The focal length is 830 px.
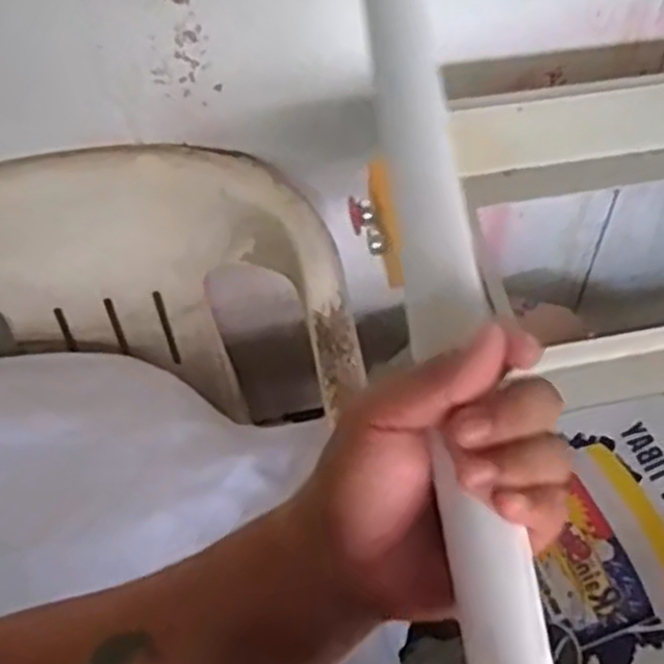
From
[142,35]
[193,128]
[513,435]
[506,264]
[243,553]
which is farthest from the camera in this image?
[506,264]

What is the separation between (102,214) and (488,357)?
2.447ft

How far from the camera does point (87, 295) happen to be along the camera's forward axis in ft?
3.301

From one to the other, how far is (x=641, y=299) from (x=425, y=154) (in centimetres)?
113.1

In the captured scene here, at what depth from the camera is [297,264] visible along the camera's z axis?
3.181 feet

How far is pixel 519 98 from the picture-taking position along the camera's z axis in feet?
2.767

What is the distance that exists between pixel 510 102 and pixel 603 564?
0.525m

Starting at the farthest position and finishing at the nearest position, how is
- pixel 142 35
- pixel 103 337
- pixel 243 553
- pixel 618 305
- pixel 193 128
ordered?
pixel 618 305 → pixel 103 337 → pixel 193 128 → pixel 142 35 → pixel 243 553

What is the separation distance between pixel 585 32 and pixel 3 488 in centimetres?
78.5

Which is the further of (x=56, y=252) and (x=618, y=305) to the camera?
(x=618, y=305)

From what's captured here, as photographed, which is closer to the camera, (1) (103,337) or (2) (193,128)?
(2) (193,128)

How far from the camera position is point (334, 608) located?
1.055 feet

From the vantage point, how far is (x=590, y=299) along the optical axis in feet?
4.335

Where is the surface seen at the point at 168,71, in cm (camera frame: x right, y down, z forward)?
(-16.5, -26.3, 84.7)

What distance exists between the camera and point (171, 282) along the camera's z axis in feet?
3.286

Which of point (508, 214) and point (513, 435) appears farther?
point (508, 214)

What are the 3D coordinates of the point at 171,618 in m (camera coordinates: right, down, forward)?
(-0.060, 0.108, 0.322)

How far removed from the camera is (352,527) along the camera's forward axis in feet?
1.000

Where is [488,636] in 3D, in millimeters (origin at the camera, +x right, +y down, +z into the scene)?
(53, 103, 282)

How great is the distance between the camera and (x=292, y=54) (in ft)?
2.790

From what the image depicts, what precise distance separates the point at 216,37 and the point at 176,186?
0.578ft

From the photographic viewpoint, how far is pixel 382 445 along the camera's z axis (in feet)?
0.978

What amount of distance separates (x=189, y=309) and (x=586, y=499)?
0.528 m
